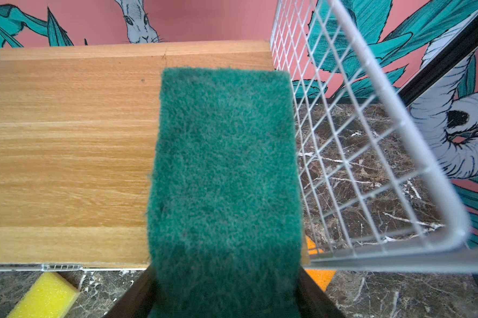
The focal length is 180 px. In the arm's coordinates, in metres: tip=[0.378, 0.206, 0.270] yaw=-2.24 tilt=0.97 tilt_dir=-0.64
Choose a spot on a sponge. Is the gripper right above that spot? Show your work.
Sponge: pixel (44, 304)
Going straight down, the gripper lands at: (220, 270)
Error right in the picture ~ -0.289 m
Error up in the picture ~ -0.040 m
Picture right, in the arm's axes = (cos(yaw), sin(yaw)) = (cos(-2.24), sin(-2.24)) = (-0.620, -0.784)
Picture up, in the arm's axes = (-sin(yaw), cos(yaw)) = (0.784, -0.620)
Move = error right * picture right + error up * picture up = -0.289 * (-0.620, -0.784) + (-0.040) * (0.784, -0.620) = (0.148, 0.251) m
Goal = tip + move = (0.378, 0.206) + (0.148, 0.251) = (0.526, 0.457) m
Length of the move = sqrt(0.148**2 + 0.251**2) = 0.291 m
Lined up (within 0.02 m)? 0.291 >= 0.02, so no
